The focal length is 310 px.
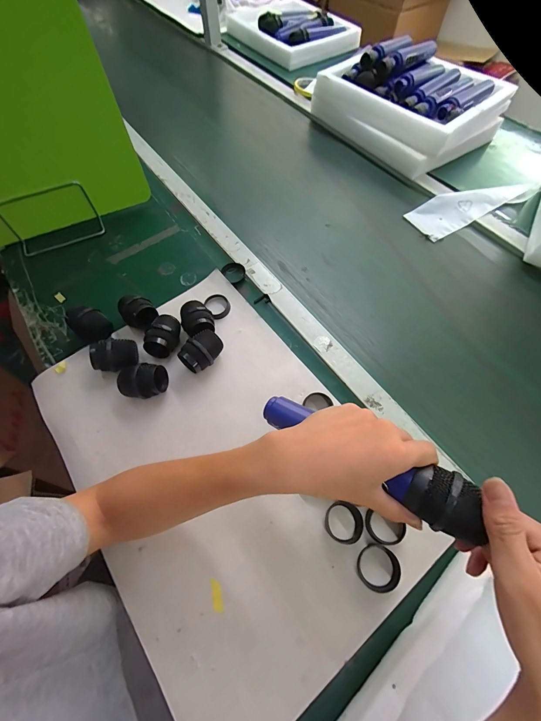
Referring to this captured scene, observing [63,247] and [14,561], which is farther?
[63,247]

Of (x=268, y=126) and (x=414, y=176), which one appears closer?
(x=414, y=176)

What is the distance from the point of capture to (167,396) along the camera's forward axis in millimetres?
442

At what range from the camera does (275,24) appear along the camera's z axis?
0.934 m

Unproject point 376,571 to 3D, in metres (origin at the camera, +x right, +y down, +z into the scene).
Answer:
(0.118, 0.234, 0.342)

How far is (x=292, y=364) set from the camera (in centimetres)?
46.0

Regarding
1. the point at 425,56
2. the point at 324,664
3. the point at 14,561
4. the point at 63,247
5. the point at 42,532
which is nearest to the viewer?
the point at 14,561

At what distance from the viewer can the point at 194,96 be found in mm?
892

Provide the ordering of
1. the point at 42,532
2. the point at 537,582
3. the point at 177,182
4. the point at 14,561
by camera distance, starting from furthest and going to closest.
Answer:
the point at 177,182 → the point at 42,532 → the point at 14,561 → the point at 537,582

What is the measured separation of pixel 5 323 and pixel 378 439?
179.2 cm

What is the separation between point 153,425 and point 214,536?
6.48 inches

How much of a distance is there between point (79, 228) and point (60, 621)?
63.3 centimetres

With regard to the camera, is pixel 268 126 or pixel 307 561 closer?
pixel 307 561

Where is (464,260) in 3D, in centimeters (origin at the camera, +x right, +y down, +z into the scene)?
(36.6, -18.9, 58.3)

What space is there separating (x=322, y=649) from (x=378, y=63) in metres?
1.052

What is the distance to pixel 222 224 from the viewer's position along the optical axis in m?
0.606

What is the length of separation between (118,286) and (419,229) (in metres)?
0.576

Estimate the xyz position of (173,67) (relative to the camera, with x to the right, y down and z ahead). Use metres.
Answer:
(-0.300, -0.902, 0.950)

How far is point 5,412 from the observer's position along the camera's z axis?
2.658ft

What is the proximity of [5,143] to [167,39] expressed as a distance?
93.6cm

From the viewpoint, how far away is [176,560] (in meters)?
0.353

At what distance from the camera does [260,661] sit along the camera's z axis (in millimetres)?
309

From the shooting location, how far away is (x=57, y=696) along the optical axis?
0.284 meters
